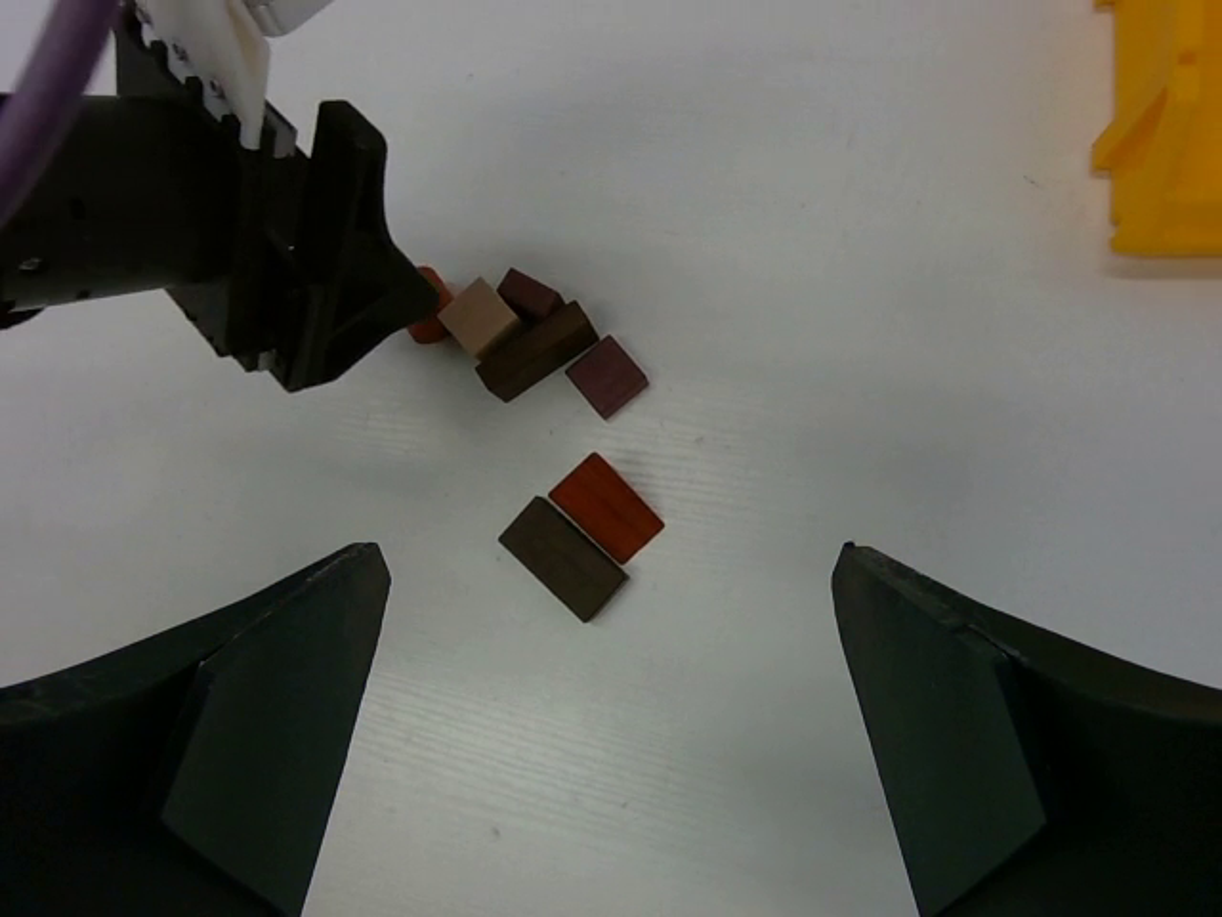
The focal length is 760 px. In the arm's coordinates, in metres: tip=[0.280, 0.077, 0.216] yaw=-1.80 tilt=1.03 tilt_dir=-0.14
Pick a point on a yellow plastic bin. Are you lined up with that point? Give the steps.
Yellow plastic bin: pixel (1159, 151)
Spot straight below the gripper: (679, 575)
Error right in the picture: about 0.202 m
Error up in the picture: about 0.166 m
Picture right, in the arm's axes = (cos(yaw), sin(yaw)) = (cos(-1.80), sin(-1.80)) = (-0.227, -0.974)
Picture up, in the arm's axes = (-sin(yaw), cos(yaw)) = (0.974, -0.227)
Move = error right * picture right + error up * picture up = 0.202 * (-0.227, -0.974) + 0.166 * (0.974, -0.227) = (0.116, -0.234) m
Goal = tip + move = (0.280, 0.077) + (0.116, -0.234) = (0.396, -0.157) m
Distance to move = sqrt(0.116^2 + (-0.234)^2) = 0.261 m
Lined up (within 0.02 m)? 0.261 >= 0.02, so no
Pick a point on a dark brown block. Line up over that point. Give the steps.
Dark brown block: pixel (548, 545)
Spot straight below the gripper: (679, 575)
Error right in the picture: about -0.061 m
Error up in the picture: about 0.015 m
Picture right, in the arm's axes = (cos(yaw), sin(yaw)) = (cos(-1.80), sin(-1.80)) = (-0.227, -0.974)
Picture up, in the arm's axes = (-sin(yaw), cos(yaw)) = (0.974, -0.227)
Move = error right * picture right + error up * picture up = -0.061 * (-0.227, -0.974) + 0.015 * (0.974, -0.227) = (0.028, 0.056) m
Goal = tip + move = (0.280, 0.077) + (0.028, 0.056) = (0.308, 0.133) m
Distance to move = sqrt(0.028^2 + 0.056^2) = 0.063 m
Already lined up (within 0.02 m)? 0.063 >= 0.02, so no
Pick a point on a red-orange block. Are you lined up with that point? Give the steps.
Red-orange block: pixel (596, 497)
Spot straight below the gripper: (679, 575)
Error right in the picture: about -0.036 m
Error up in the picture: about 0.036 m
Picture right, in the arm's axes = (cos(yaw), sin(yaw)) = (cos(-1.80), sin(-1.80)) = (-0.227, -0.974)
Picture up, in the arm's axes = (-sin(yaw), cos(yaw)) = (0.974, -0.227)
Move = error right * picture right + error up * picture up = -0.036 * (-0.227, -0.974) + 0.036 * (0.974, -0.227) = (0.043, 0.027) m
Goal = tip + move = (0.280, 0.077) + (0.043, 0.027) = (0.323, 0.104) m
Distance to move = sqrt(0.043^2 + 0.027^2) = 0.051 m
Lined up (within 0.02 m)? 0.051 >= 0.02, so no
